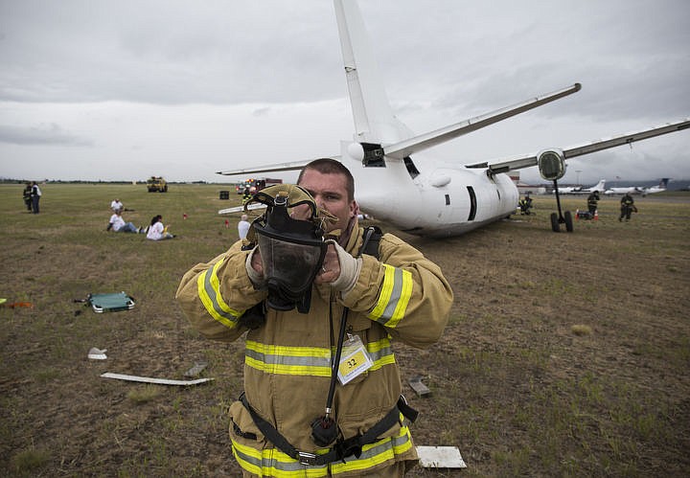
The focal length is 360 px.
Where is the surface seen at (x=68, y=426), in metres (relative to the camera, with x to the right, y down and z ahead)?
(-2.84, 1.93, 3.72)

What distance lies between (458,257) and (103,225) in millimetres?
17385

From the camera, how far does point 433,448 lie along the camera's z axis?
11.0ft

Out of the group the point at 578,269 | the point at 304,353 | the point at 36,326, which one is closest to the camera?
the point at 304,353

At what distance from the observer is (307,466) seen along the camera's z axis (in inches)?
68.9

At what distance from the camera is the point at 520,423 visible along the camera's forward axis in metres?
3.74

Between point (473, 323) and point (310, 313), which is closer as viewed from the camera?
point (310, 313)

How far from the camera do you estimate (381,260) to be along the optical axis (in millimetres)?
2020

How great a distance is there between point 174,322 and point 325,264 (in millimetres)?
5685

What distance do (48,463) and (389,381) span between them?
3.41 m

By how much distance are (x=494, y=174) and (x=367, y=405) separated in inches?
635

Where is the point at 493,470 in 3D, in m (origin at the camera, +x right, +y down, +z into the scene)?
(1.28, 2.01, 3.14)

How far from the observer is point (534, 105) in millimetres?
6652

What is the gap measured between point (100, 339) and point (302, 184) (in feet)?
17.6

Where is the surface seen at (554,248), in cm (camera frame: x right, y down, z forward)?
(746, 34, 1292)

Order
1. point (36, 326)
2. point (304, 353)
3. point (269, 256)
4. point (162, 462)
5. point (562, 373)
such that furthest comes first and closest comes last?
point (36, 326) > point (562, 373) > point (162, 462) > point (304, 353) > point (269, 256)

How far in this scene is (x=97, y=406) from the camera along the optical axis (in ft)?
13.3

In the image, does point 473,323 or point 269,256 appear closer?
point 269,256

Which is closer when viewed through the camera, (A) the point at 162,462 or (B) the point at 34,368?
(A) the point at 162,462

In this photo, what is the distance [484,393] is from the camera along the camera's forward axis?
427cm

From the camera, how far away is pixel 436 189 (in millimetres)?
10742

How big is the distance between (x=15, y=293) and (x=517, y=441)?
958 cm

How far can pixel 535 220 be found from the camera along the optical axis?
2262cm
